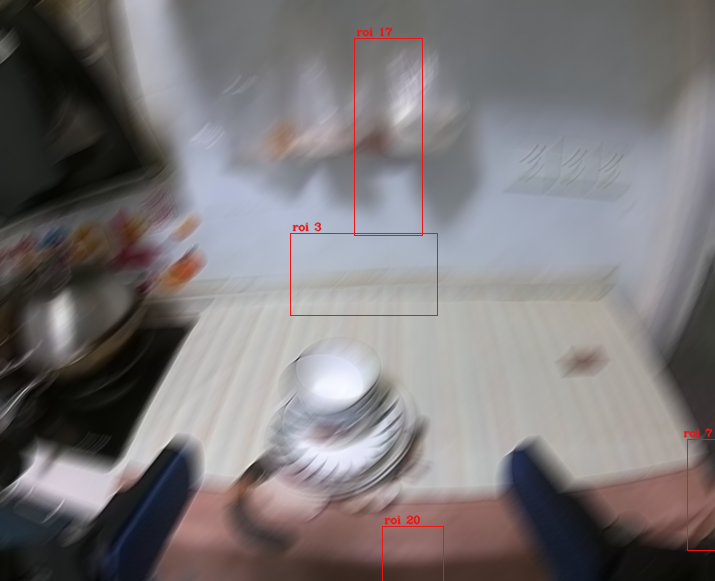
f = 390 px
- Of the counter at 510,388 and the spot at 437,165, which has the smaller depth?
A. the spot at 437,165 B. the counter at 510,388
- B
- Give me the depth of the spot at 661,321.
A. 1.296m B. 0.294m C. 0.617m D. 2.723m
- C
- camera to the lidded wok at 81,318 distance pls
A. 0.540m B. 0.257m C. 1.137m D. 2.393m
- A
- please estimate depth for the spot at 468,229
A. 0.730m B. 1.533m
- A
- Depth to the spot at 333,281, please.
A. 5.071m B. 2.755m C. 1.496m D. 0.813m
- D
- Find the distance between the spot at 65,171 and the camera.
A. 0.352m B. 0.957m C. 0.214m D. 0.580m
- D
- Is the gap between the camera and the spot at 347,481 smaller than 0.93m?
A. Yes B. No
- A
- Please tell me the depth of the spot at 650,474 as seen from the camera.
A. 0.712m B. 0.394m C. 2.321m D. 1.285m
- B
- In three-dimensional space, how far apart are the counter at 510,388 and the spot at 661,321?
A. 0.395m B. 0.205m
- A
